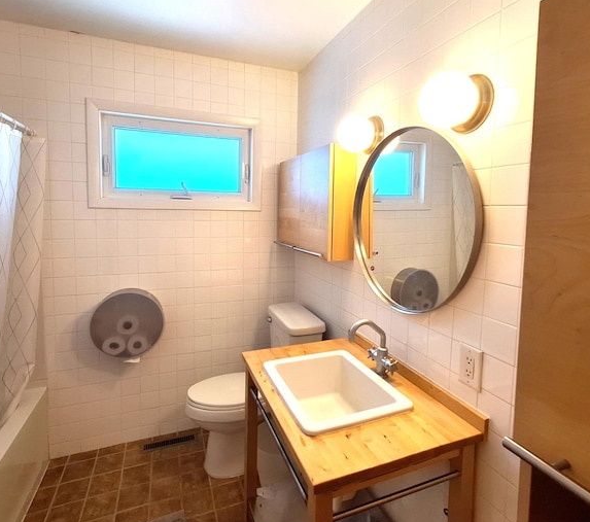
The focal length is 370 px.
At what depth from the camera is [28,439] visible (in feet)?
6.01

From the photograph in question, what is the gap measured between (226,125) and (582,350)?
7.05ft

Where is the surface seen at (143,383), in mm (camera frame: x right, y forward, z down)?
(-917, 2281, 744)

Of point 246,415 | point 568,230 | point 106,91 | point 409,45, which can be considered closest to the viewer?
point 568,230

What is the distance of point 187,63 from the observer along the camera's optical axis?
218 centimetres

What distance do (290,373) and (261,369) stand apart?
0.12m

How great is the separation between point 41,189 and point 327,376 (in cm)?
169

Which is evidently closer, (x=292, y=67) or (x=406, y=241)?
(x=406, y=241)

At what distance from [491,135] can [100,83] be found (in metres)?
1.96

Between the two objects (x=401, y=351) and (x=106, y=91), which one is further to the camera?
(x=106, y=91)

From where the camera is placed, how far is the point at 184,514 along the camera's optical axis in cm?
176

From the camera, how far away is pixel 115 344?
81.5 inches

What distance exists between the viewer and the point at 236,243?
2374 mm

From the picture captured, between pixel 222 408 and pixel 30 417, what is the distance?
3.08 feet

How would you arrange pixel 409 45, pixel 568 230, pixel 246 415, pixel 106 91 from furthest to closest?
pixel 106 91
pixel 246 415
pixel 409 45
pixel 568 230

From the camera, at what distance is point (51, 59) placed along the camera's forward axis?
1.95 m

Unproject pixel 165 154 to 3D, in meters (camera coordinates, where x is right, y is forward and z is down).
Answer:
(-0.78, 2.27, -0.63)

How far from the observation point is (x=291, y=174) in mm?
2137

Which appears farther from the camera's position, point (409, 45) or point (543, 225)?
point (409, 45)

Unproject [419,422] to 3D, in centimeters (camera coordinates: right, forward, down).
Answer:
(38, 113, 49)

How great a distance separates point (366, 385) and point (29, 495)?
5.71 feet

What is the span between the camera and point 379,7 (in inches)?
61.2

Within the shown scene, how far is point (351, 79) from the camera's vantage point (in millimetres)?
1775
